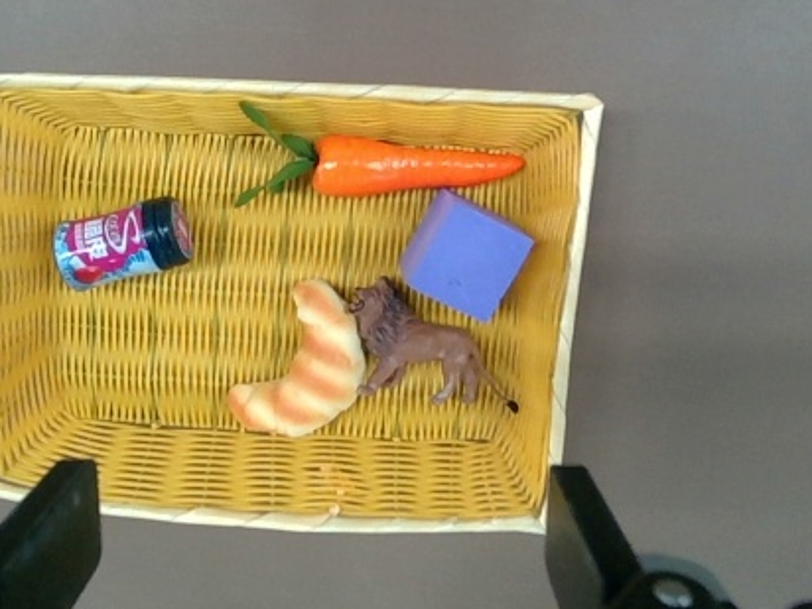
Please say whether the yellow basket at (115, 373) lies to the right of the robot's hand. Answer yes or no.
no

Up or down, going by the wrist camera, to point the end effector at the toy carrot at (347, 166)?
up

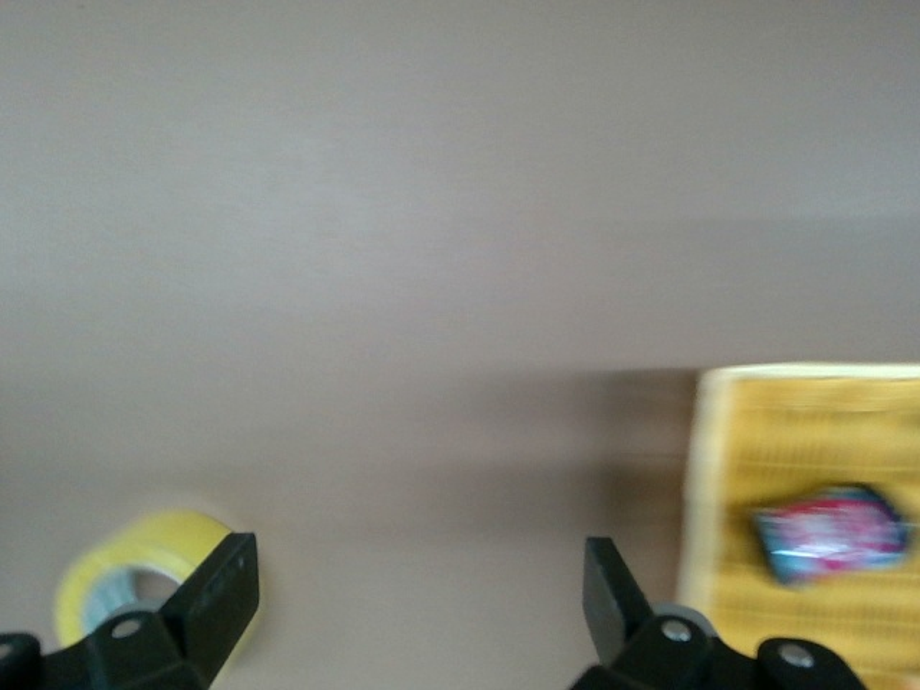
Please say whether the yellow basket at (784, 431) lies to the right of the robot's hand. Answer yes or no.
yes

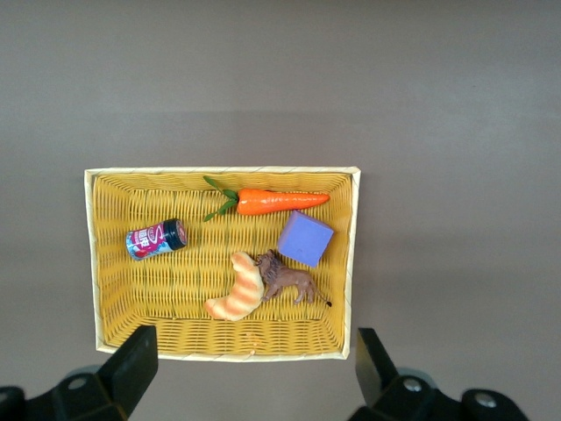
Please say whether the toy carrot at (252, 201) lies to the right of the robot's hand. Answer yes or no.
no

